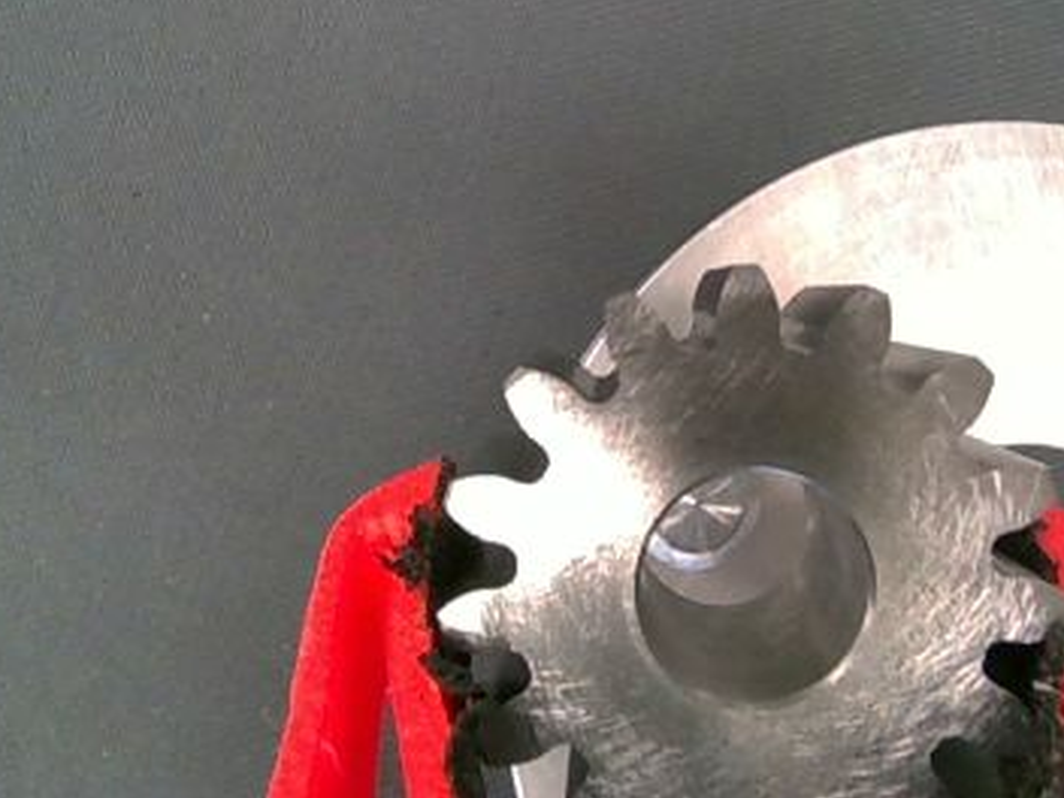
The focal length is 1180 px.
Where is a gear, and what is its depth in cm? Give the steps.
Location: (757, 606)
Endpoints: (517, 722), (995, 450)
Apparent size = √((995 - 517)² + (722 - 450)²) = 550 px
Real size ≈ 3.6 cm
Depth = focal length · real size / apparent size = 1180 · 3.6 / 550 = 7.7 cm
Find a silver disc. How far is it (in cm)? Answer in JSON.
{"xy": [1053, 252], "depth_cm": 14.9}
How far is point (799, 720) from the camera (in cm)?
7.6
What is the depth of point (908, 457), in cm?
7.7
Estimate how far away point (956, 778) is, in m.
0.076
